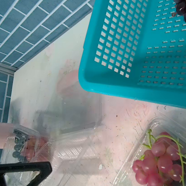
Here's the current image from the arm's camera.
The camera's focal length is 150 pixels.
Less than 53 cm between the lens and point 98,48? Yes.
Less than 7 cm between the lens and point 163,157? No.
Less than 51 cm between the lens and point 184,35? Yes.
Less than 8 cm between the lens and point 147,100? No.
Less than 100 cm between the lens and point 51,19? Yes.
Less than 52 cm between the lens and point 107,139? Yes.
